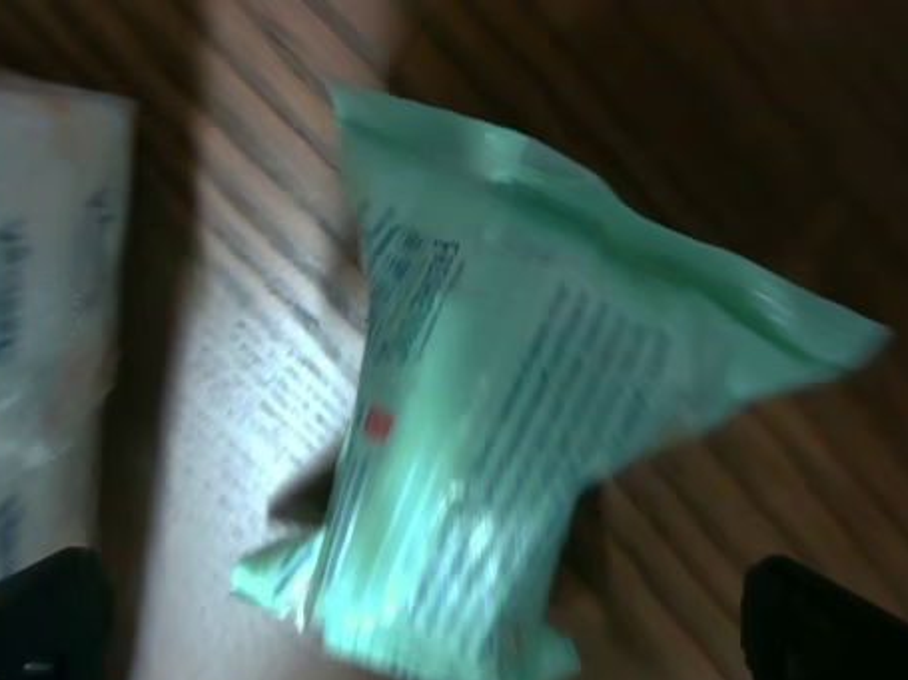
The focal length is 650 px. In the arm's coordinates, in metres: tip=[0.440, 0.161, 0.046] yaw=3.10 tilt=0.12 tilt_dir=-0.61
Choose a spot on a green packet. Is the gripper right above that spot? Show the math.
Green packet: at (577, 336)
Where the gripper would land: (427, 534)
Error right in the image: about 0.022 m
Error up in the image: about 0.035 m
Image right, in the arm's axes = (cos(yaw), sin(yaw)) = (cos(3.10), sin(3.10)) = (-0.999, 0.042)
Image up, in the arm's axes = (-sin(yaw), cos(yaw)) = (-0.042, -0.999)
Move = error right * image right + error up * image up = 0.022 * (-0.999, 0.042) + 0.035 * (-0.042, -0.999) = (-0.023, -0.034) m
Goal = tip + move = (0.440, 0.161) + (-0.023, -0.034) = (0.417, 0.127) m
Length of the move = sqrt((-0.023)^2 + (-0.034)^2) = 0.041 m
Lined up (within 0.02 m)? 0.041 >= 0.02, so no
